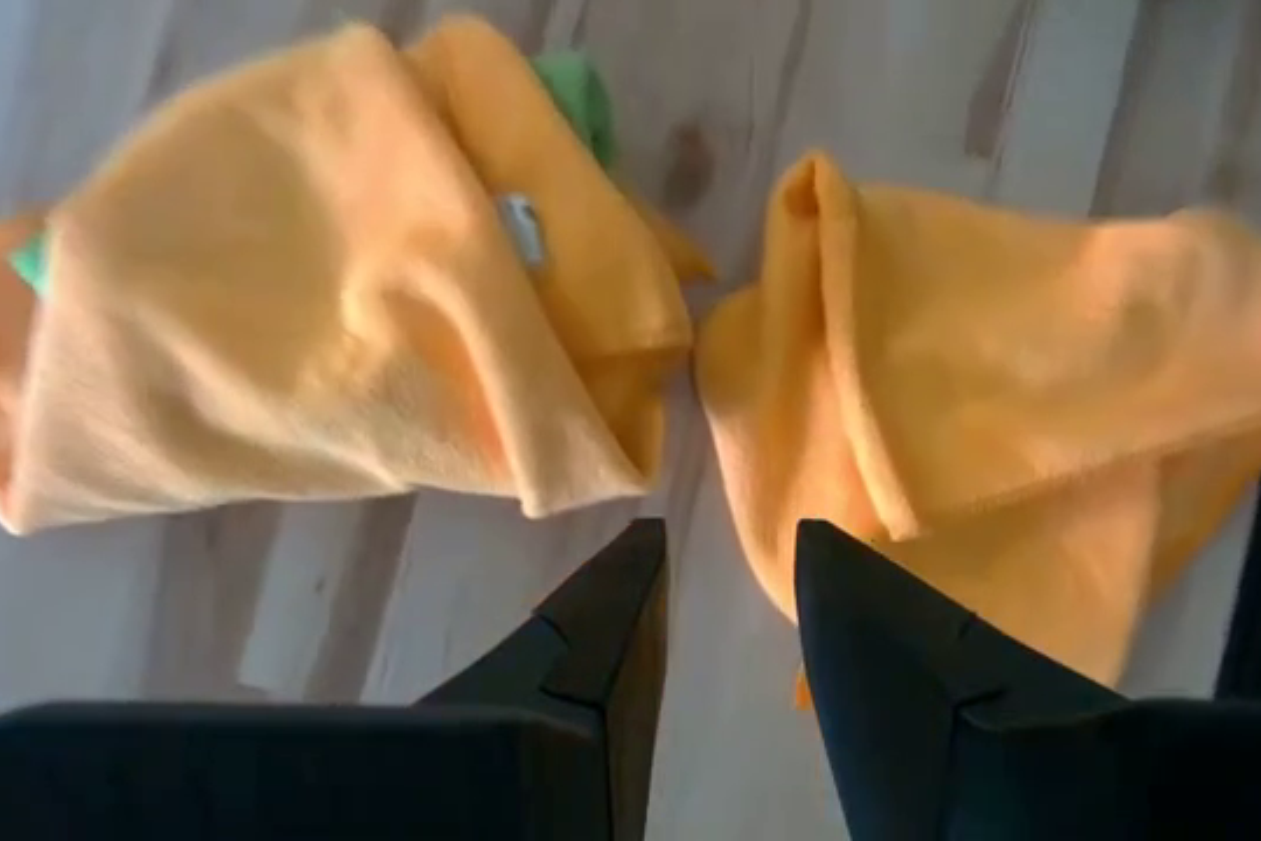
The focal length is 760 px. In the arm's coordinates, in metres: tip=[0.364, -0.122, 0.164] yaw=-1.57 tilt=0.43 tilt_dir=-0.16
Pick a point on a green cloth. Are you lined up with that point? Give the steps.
Green cloth: pixel (563, 68)
Spot straight below the gripper: (667, 514)
Gap right in the image: about -0.036 m
Gap up in the image: about 0.144 m
Image right, in the arm's axes = (cos(yaw), sin(yaw)) = (cos(-1.57), sin(-1.57)) = (0.001, -1.000)
Image up, in the arm's axes = (-sin(yaw), cos(yaw)) = (1.000, 0.001)
Move = gap right * image right + gap up * image up = -0.036 * (0.001, -1.000) + 0.144 * (1.000, 0.001) = (0.144, 0.036) m
Goal = tip + move = (0.364, -0.122) + (0.144, 0.036) = (0.508, -0.086) m
Length of the move = sqrt(0.144^2 + 0.036^2) = 0.148 m
Lined up (within 0.02 m)? 0.148 >= 0.02, so no
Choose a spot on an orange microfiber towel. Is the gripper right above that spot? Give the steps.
Orange microfiber towel: pixel (1009, 388)
Spot straight below the gripper: (667, 514)
Gap right in the image: about 0.119 m
Gap up in the image: about 0.044 m
Image right, in the arm's axes = (cos(yaw), sin(yaw)) = (cos(-1.57), sin(-1.57)) = (0.001, -1.000)
Image up, in the arm's axes = (-sin(yaw), cos(yaw)) = (1.000, 0.001)
Move = gap right * image right + gap up * image up = 0.119 * (0.001, -1.000) + 0.044 * (1.000, 0.001) = (0.044, -0.119) m
Goal = tip + move = (0.364, -0.122) + (0.044, -0.119) = (0.408, -0.241) m
Length of the move = sqrt(0.044^2 + (-0.119)^2) = 0.127 m
Lined up (within 0.02 m)? 0.127 >= 0.02, so no
